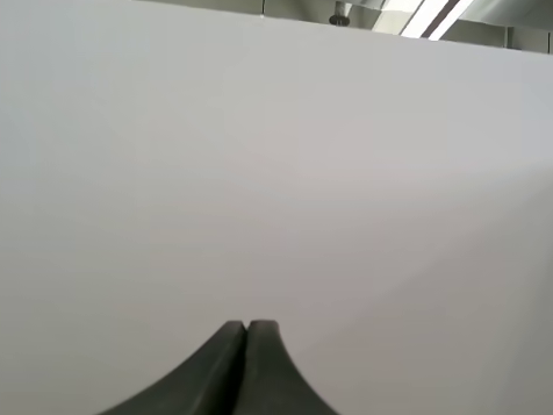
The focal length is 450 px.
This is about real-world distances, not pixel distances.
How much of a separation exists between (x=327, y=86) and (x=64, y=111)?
328 mm

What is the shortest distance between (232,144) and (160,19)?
0.607 ft

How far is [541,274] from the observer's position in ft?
1.89

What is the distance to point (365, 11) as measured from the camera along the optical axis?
9.305 feet

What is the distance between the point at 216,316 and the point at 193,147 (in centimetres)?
21.1

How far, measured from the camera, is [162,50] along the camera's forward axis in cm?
57.8

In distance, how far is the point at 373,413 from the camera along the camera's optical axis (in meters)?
0.55

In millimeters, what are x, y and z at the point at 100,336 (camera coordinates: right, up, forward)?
(-210, -154, 544)

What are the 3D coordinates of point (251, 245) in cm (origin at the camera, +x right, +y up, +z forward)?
(-3.0, -4.8, 56.0)

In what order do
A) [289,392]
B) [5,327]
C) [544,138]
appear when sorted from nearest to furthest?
[289,392]
[5,327]
[544,138]

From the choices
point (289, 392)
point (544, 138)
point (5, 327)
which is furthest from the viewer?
point (544, 138)

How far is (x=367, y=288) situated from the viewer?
0.56m

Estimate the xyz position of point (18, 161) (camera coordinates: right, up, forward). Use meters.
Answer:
(-0.312, 0.056, 0.560)

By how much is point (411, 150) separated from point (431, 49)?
14.3 cm

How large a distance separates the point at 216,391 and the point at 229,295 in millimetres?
483

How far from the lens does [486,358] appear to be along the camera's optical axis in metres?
0.56

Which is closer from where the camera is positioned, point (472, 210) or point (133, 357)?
point (133, 357)

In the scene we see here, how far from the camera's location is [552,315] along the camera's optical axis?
572mm

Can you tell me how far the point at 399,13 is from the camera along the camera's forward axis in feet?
9.18

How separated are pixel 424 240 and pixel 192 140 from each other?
0.32m

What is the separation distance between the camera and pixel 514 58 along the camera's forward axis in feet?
1.98

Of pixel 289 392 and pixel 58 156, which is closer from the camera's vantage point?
pixel 289 392

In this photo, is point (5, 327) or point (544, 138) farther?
point (544, 138)
